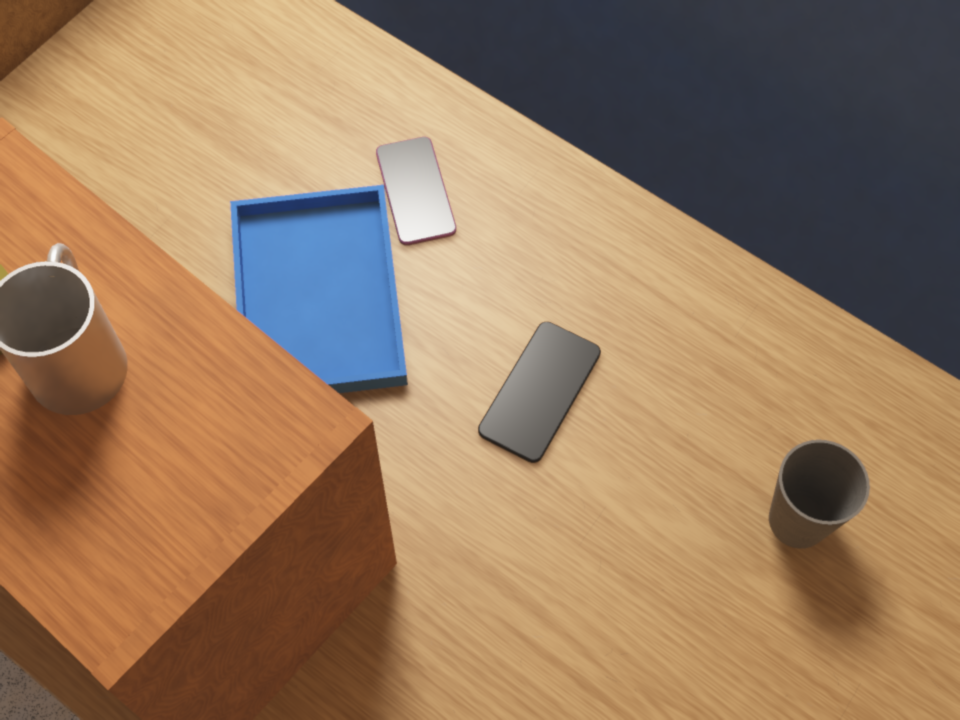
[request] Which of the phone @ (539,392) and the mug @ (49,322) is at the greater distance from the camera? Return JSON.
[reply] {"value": "phone"}
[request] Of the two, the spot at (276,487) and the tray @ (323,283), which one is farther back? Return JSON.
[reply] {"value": "tray @ (323,283)"}
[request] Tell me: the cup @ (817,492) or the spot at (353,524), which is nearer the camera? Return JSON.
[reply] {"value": "spot at (353,524)"}
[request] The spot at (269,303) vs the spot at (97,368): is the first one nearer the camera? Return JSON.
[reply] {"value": false}
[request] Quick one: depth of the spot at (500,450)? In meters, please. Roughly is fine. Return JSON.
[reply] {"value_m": 1.4}
